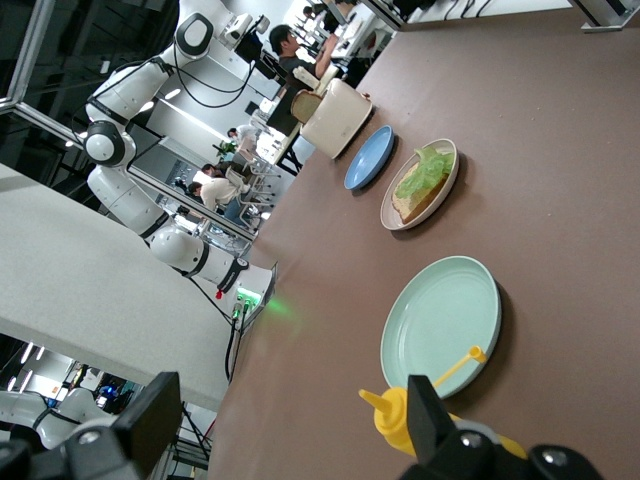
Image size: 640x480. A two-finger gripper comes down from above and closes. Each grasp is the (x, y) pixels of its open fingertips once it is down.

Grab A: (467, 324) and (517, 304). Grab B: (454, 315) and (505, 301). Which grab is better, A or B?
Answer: A

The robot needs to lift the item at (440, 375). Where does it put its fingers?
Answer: [[464, 301], [518, 284]]

